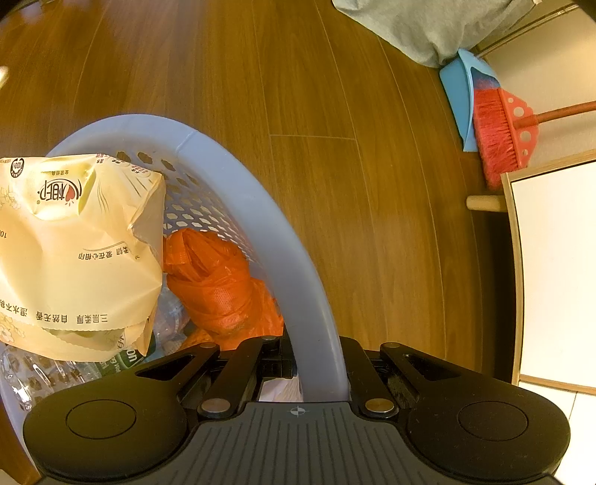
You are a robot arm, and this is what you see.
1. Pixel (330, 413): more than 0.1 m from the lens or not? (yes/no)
No.
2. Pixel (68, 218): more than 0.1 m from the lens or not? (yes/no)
No.
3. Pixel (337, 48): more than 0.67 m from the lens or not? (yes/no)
No.
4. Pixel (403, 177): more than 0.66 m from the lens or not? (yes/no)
No.
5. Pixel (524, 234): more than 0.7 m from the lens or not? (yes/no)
No.
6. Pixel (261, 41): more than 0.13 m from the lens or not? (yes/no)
Yes.
